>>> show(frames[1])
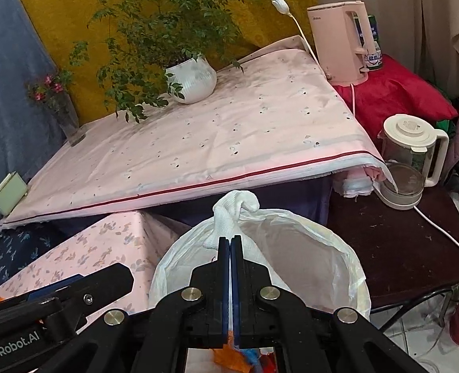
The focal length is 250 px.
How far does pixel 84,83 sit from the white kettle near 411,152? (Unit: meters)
A string stretched from the white kettle near 411,152 to pixel 84,83 would measure 1.347 m.
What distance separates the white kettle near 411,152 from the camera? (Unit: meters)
From the viewpoint of this photo, the white kettle near 411,152 is 0.417 m away.
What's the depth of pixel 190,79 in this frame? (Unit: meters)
Looking through the camera, pixel 190,79 is about 0.679 m away.
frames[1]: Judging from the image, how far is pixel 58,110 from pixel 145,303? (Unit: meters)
The distance from pixel 58,110 to pixel 145,303 is 1.137 m.
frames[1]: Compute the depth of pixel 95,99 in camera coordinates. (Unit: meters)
The estimated depth of pixel 95,99 from the camera is 1.095 m.
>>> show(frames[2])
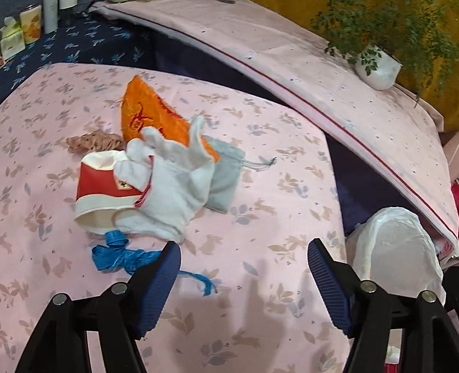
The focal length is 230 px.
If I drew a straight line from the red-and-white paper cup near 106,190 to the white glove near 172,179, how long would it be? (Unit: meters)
The red-and-white paper cup near 106,190 and the white glove near 172,179 are 0.066 m apart.
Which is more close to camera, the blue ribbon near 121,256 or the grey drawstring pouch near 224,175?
Between the grey drawstring pouch near 224,175 and the blue ribbon near 121,256, the nearer to the camera turns out to be the blue ribbon.
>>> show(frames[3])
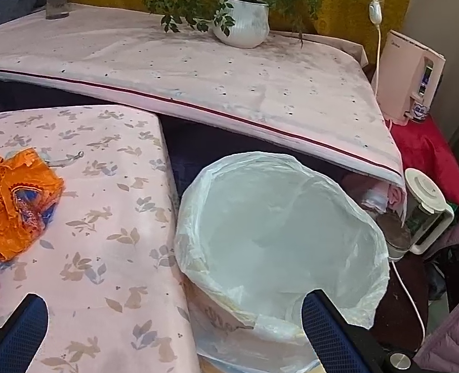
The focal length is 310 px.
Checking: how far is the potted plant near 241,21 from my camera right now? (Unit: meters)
Along the camera's viewing axis, the potted plant near 241,21 is 0.753 m out.
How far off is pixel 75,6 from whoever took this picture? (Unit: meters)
The distance between the lens and pixel 75,6 is 1.088 m.
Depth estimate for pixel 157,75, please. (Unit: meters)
By my estimate, pixel 157,75 is 0.552 m from the camera.
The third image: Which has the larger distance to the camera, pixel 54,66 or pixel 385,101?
When pixel 54,66 and pixel 385,101 are compared by camera distance, the farther is pixel 385,101.
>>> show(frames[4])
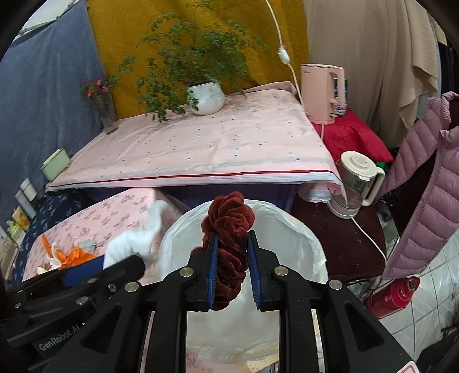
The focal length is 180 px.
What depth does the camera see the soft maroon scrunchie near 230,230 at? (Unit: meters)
Along the camera's viewing axis, the soft maroon scrunchie near 230,230 is 0.111 m out.
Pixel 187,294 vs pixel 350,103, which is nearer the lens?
Comparing how far pixel 187,294 and pixel 350,103 are from the camera, the nearer is pixel 187,294.
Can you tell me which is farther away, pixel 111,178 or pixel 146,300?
Between pixel 111,178 and pixel 146,300, the object deeper in the scene is pixel 111,178.
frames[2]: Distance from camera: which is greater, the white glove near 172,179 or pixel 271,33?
Of the white glove near 172,179 and pixel 271,33, the camera is farther from pixel 271,33.
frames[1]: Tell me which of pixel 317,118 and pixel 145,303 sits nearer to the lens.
From the camera's viewpoint, the closer of pixel 317,118 and pixel 145,303 is pixel 145,303.
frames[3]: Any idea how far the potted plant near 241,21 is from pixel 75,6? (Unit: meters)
Going straight from the potted plant near 241,21 to pixel 75,6 covers 0.842 m.
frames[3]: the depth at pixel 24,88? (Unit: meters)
The estimated depth of pixel 24,88 from the camera is 0.554 m.
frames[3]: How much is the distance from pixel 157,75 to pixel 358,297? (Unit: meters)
A straight line from pixel 157,75 to pixel 358,297 would be 0.491 m long.
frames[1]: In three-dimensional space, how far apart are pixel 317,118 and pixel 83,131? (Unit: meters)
As the crow flies, pixel 317,118 to pixel 83,131 is 1.173 m.
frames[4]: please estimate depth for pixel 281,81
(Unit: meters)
Looking through the camera, pixel 281,81 is about 0.763 m away.
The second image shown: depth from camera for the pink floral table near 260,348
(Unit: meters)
The picture puts the pink floral table near 260,348 at a depth of 0.178 m.
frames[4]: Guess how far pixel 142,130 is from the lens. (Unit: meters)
Relative to the camera, pixel 142,130 sits at a depth of 0.750 m.
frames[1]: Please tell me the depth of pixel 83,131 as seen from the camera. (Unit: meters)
Relative to the camera, pixel 83,131 sits at a depth of 1.116 m.
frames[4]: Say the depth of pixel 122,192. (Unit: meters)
The z-distance from the camera to pixel 122,192 is 0.453 m.
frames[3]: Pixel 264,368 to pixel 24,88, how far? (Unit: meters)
The distance separating pixel 264,368 and pixel 24,88 is roughly 0.685 m.
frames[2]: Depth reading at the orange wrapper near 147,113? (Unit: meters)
The orange wrapper near 147,113 appears at a camera distance of 0.219 m.
